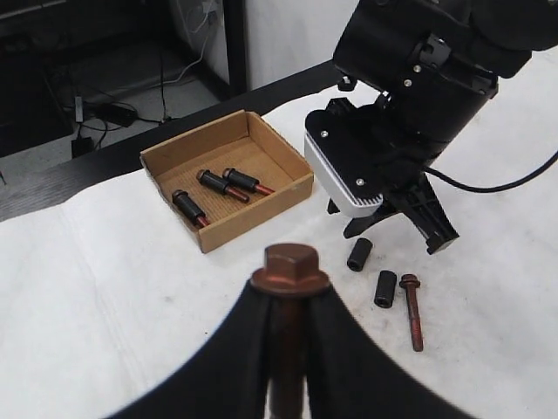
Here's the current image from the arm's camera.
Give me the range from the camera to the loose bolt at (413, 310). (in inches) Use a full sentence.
In camera coordinates, the loose bolt at (413, 310) has a depth of 16.2 inches.

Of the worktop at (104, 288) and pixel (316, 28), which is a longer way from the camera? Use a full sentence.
Between pixel (316, 28) and the worktop at (104, 288), the one that lies farther from the camera is pixel (316, 28).

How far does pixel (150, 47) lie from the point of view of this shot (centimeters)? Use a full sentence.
From where the picture was taken, pixel (150, 47) is about 211.4 centimeters away.

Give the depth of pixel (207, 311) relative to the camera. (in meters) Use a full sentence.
Relative to the camera, pixel (207, 311) sits at a depth of 0.423 meters.

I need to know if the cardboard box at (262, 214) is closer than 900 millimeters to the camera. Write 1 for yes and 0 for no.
1

